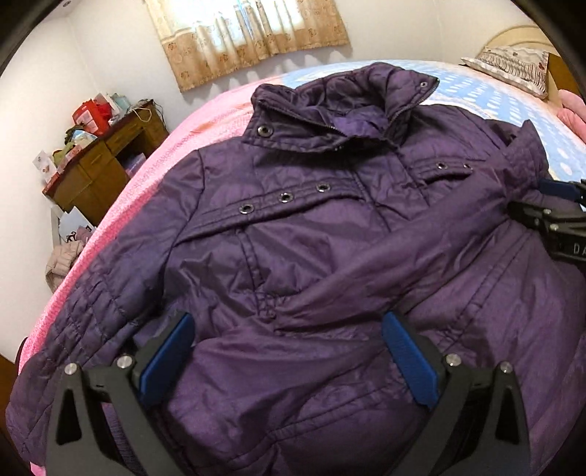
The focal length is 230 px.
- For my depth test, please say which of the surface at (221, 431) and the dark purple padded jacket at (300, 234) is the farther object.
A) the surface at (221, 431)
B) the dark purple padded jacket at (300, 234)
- B)
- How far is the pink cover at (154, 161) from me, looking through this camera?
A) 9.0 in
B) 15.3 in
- B)
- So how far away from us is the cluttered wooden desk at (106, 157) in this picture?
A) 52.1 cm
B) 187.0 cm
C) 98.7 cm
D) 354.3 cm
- C)
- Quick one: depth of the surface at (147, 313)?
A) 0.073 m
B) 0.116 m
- B)
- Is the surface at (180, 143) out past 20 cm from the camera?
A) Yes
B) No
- A)
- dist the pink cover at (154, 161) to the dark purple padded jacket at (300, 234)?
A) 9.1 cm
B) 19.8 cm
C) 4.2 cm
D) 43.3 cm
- D)
